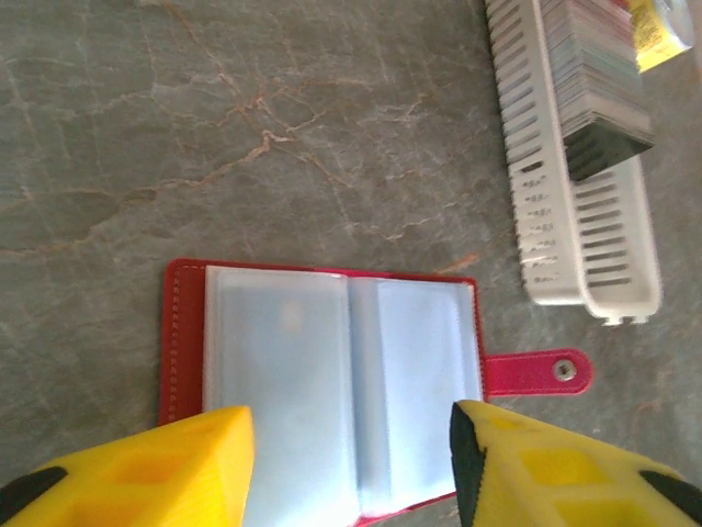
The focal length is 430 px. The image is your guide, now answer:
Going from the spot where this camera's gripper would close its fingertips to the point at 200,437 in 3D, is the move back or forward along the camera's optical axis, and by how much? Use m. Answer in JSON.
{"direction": "back", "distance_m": 0.018}

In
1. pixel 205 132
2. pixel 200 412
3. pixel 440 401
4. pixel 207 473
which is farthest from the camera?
pixel 440 401

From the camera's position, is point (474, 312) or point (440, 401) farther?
point (474, 312)

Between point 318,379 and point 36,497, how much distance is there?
109 millimetres

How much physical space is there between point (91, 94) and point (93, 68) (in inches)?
0.40

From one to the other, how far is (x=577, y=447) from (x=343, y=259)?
0.14 m

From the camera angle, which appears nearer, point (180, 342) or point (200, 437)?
point (200, 437)

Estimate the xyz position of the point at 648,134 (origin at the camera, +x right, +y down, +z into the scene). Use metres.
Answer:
(0.197, -0.084, 0.277)

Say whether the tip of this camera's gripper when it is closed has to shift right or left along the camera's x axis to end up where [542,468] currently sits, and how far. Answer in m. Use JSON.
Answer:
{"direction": "right", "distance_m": 0.031}

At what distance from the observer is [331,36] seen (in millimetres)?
216

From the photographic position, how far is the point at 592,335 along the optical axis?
0.30 meters

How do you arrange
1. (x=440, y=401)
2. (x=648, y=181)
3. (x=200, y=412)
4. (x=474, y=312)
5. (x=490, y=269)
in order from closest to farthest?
1. (x=200, y=412)
2. (x=440, y=401)
3. (x=474, y=312)
4. (x=490, y=269)
5. (x=648, y=181)

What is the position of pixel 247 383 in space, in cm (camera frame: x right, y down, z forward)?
(-3.4, 4.1, 14.7)

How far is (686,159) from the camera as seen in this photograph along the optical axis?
49.1 cm

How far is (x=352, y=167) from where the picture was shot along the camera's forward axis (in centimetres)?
20.7

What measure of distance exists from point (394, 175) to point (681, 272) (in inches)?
14.51

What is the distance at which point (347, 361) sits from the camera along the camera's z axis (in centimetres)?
17.3

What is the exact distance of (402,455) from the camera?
0.18m

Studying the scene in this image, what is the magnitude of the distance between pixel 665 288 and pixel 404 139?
1.044 ft

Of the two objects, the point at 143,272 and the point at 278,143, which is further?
the point at 278,143

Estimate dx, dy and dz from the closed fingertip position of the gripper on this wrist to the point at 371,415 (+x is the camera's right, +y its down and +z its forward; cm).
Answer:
(0.9, 2.7, 8.2)

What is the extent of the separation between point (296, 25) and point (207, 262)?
12.7 centimetres

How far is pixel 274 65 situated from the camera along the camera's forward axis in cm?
19.3

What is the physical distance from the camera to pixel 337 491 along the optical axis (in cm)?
15.8

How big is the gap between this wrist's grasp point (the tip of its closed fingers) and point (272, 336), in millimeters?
68

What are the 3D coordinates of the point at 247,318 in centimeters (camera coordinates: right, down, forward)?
(-3.4, 1.9, 15.1)

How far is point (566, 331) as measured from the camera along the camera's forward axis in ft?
0.94
